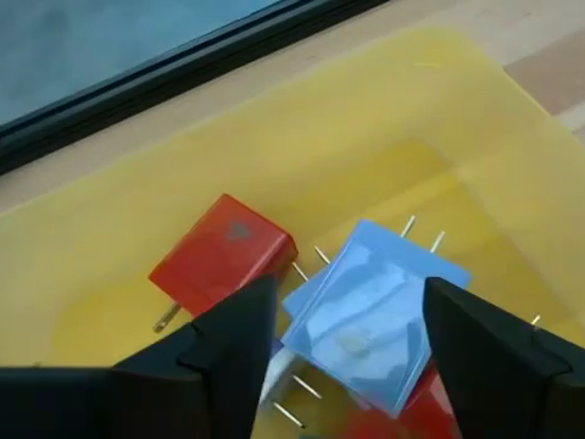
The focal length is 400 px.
Compared to the red block seen at x=223, y=254, does the light blue block seen at x=360, y=310 lie to the left or the right in this wrist-camera image?
right
Will the fingertips go beyond the red block seen at x=223, y=254 if the gripper is pushed forward 0.05 m? (Y/N)
N
